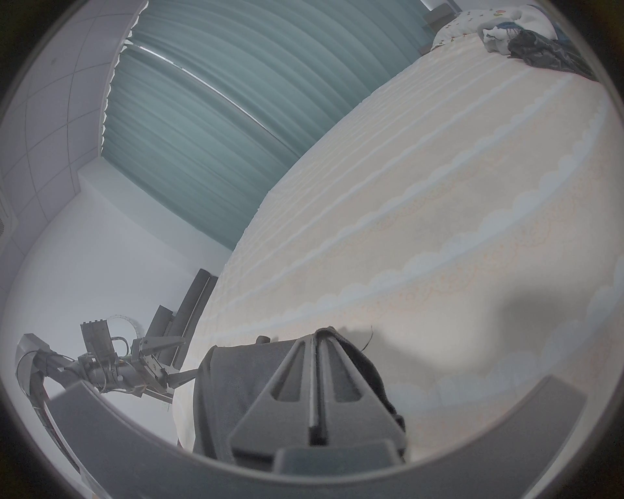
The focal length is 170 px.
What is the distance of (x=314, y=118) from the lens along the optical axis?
1121 mm

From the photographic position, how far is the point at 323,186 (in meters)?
0.341

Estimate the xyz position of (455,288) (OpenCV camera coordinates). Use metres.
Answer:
(0.081, 0.022, 0.076)

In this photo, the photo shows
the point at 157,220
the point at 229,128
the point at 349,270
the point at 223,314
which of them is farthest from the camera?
the point at 157,220

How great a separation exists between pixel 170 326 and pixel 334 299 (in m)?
2.159

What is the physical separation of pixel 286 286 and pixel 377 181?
183 mm

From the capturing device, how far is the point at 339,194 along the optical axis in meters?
0.259

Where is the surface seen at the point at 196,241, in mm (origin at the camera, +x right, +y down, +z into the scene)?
(-1521, -108, 1968)

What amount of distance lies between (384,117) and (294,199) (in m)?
0.309

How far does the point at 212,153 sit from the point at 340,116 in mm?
1203

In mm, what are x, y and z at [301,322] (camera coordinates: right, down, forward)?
(-10, 72, 161)

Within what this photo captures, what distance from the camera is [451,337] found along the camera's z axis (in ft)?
0.213

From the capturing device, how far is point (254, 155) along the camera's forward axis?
4.472 ft

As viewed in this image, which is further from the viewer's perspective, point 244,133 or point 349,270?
point 244,133

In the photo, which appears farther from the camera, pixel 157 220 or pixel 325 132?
pixel 157 220

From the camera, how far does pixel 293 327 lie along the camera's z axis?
166 millimetres

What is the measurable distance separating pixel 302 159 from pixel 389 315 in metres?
1.046

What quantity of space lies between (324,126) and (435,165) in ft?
4.503

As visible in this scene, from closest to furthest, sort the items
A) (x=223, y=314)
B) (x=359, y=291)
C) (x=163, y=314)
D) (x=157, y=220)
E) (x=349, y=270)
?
1. (x=359, y=291)
2. (x=349, y=270)
3. (x=223, y=314)
4. (x=163, y=314)
5. (x=157, y=220)

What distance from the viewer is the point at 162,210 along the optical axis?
5.732 feet

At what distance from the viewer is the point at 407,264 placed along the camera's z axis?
0.110m

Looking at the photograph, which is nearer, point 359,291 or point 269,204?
point 359,291

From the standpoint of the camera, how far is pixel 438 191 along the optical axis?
11.7 centimetres
